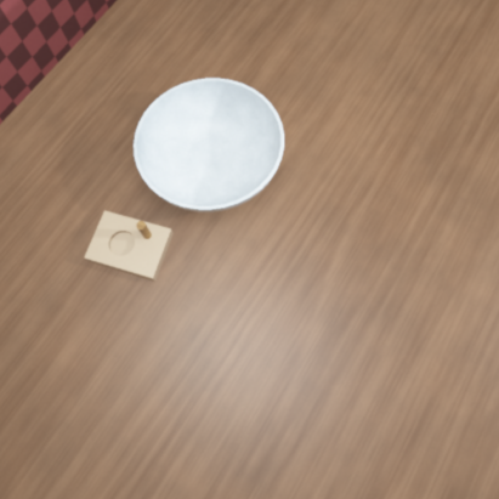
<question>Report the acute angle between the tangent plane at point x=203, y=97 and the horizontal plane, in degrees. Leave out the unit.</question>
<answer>61</answer>
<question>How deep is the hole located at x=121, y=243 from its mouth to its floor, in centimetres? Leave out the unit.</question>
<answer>0.5</answer>
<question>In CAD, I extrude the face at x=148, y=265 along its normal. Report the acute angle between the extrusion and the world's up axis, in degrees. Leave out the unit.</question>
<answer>1</answer>
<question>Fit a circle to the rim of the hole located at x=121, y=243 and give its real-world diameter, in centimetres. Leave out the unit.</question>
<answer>2.7</answer>
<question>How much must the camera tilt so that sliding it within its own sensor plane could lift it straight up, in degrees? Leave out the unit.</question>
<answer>72</answer>
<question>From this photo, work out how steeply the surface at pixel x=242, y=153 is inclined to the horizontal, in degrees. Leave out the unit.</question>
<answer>6</answer>
